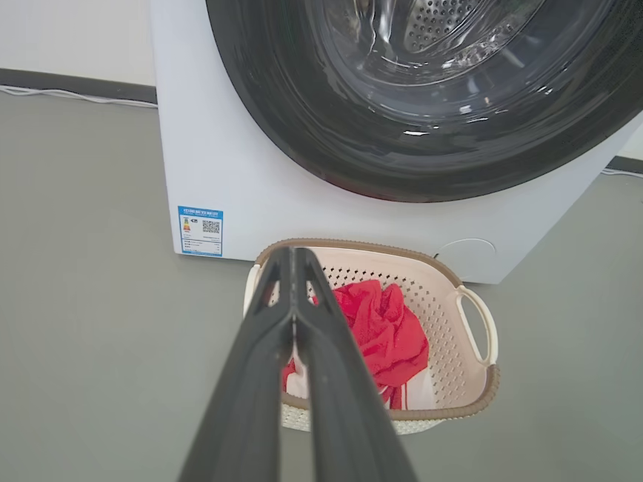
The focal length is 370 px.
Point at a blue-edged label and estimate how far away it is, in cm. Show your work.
Position in the image: (199, 221)
Edge pixels: (180, 230), (221, 232)
Span in pixels = sqrt((221 - 180)**2 + (232 - 230)**2) = 41 px
Actual span ~ 6.8 cm
Distance from the camera = focal length * actual span / span in pixels = 370 * 6.8 / 41 = 61.4 cm
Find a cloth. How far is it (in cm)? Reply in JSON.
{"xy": [384, 323], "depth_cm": 49.4}
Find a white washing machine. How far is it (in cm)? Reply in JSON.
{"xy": [407, 90], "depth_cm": 43.9}
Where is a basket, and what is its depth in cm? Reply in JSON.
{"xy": [466, 375], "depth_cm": 46.1}
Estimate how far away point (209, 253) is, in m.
0.638
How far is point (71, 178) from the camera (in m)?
0.785
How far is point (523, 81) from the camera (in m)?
0.427
